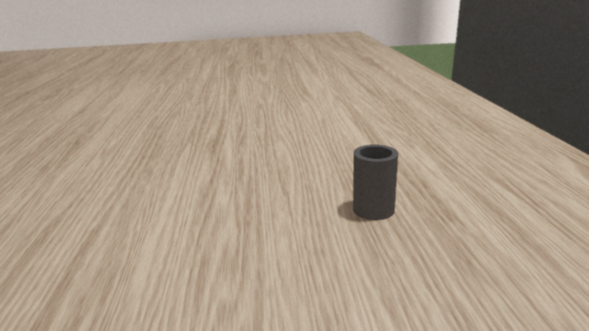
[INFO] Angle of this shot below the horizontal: 24°
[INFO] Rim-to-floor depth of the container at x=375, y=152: 4.3 centimeters
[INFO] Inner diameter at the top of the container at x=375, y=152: 2.4 centimeters
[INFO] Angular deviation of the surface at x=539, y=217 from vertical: 90°
